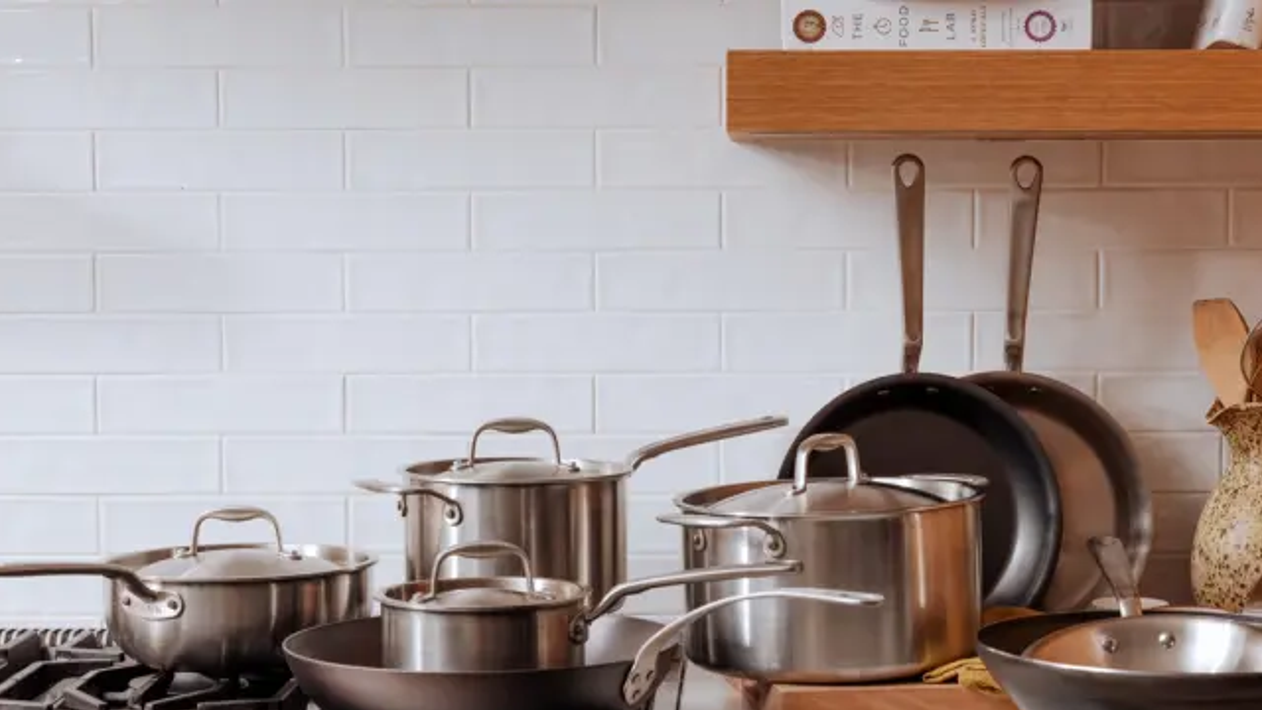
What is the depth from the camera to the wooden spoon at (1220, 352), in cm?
209.8
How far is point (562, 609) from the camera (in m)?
1.583
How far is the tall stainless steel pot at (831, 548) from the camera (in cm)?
170.7
